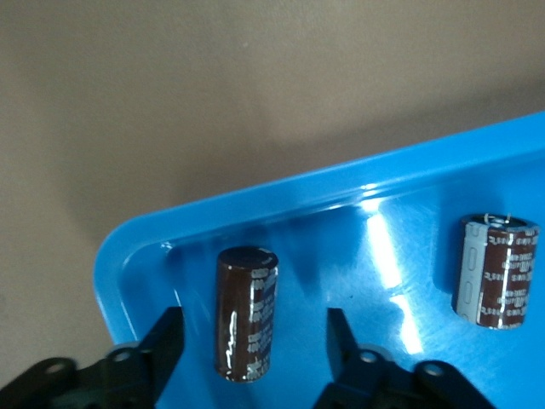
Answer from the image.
- the brown capacitor grasp width (m): 0.03
- the brown capacitor tip-to-tip length (m): 0.07
